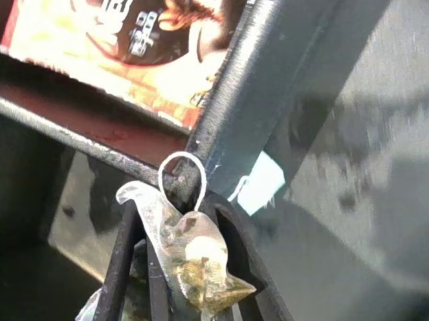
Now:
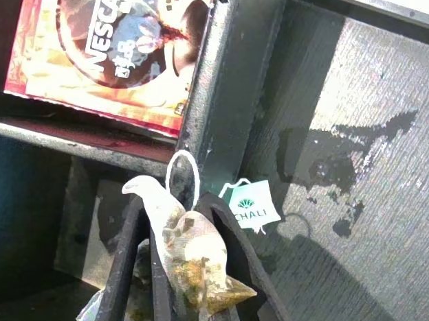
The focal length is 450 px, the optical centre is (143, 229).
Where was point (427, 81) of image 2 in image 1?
out of view
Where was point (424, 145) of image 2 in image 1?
out of view
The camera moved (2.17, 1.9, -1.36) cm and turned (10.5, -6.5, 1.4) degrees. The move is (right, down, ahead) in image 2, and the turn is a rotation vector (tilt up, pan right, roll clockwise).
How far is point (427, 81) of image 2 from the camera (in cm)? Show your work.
In image 1: out of view, so can't triangulate
Depth ≈ 16.4 cm
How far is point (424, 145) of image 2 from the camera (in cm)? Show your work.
In image 1: out of view, so can't triangulate
Depth ≈ 16.8 cm
